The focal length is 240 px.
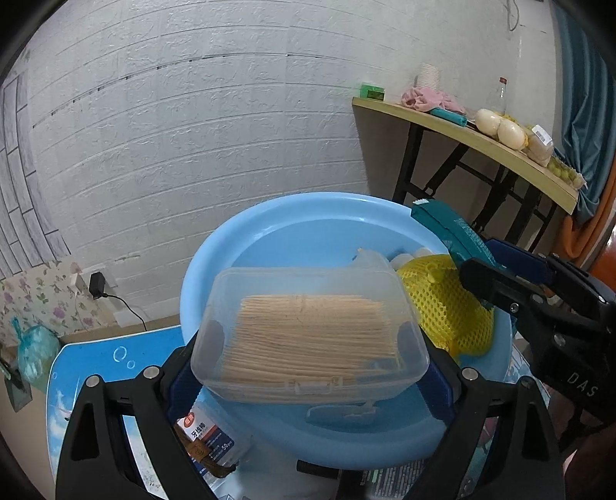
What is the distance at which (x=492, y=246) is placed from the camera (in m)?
0.131

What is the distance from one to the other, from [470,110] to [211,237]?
1135 millimetres

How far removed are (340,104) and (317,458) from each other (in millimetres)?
691

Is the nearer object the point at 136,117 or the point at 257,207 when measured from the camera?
the point at 257,207

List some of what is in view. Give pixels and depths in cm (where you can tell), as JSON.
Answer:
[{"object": "yellow mesh sponge", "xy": [450, 307]}, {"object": "smooth light-blue plastic basin", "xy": [308, 215], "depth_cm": 25.4}, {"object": "dental-floss box", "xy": [210, 442], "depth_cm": 11.5}]

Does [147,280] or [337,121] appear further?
[147,280]

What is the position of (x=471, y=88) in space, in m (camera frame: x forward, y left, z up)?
(0.627, -0.693, 0.723)

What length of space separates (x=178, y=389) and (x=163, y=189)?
0.578 meters

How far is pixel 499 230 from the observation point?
1.094m

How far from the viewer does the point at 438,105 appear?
440 mm

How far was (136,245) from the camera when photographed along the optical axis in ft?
1.775

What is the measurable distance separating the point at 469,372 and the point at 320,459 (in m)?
0.070

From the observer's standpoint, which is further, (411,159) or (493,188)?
(411,159)

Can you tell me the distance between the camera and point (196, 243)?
635 mm

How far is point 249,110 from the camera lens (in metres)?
0.468

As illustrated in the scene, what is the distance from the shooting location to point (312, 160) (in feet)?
2.061

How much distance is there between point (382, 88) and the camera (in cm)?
49.0

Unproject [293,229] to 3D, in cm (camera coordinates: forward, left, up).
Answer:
(24.9, 1.7, 3.0)
